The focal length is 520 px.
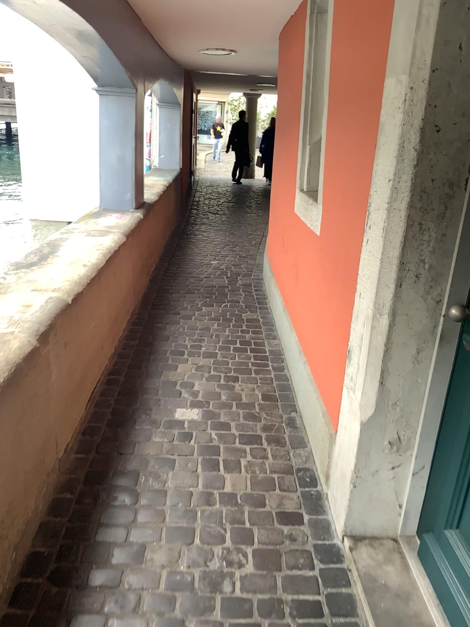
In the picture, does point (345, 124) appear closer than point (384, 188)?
No

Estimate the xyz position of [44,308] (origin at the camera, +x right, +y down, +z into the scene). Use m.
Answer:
(-0.72, 0.01, 1.97)

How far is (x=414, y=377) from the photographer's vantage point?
1564mm

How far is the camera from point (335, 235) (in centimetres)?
209

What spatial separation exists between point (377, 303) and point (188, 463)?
1065mm

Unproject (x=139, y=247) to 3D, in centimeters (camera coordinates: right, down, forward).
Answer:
(-69, -43, 380)

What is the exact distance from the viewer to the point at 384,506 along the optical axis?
172 centimetres

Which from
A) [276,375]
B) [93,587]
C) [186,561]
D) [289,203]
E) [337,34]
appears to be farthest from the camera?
[289,203]

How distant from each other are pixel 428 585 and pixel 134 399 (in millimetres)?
1529

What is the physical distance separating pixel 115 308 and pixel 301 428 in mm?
1280

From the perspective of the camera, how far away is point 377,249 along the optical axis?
4.92 ft

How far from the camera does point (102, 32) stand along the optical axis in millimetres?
2713

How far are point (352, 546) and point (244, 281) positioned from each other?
2997 millimetres

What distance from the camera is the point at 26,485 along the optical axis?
1.60 meters

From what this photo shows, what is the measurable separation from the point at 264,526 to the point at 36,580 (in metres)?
0.74

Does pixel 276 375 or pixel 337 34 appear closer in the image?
pixel 337 34

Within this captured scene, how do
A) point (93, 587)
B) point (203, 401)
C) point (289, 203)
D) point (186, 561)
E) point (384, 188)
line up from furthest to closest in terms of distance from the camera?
point (289, 203) → point (203, 401) → point (186, 561) → point (93, 587) → point (384, 188)

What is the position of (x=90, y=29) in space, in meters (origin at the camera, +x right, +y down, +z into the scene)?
(-0.70, -1.36, 2.56)

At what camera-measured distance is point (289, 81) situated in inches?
143

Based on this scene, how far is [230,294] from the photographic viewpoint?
4.19 metres

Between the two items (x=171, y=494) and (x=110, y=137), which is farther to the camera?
(x=110, y=137)

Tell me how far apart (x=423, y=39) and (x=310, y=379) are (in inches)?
56.2

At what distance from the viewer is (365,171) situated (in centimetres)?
174
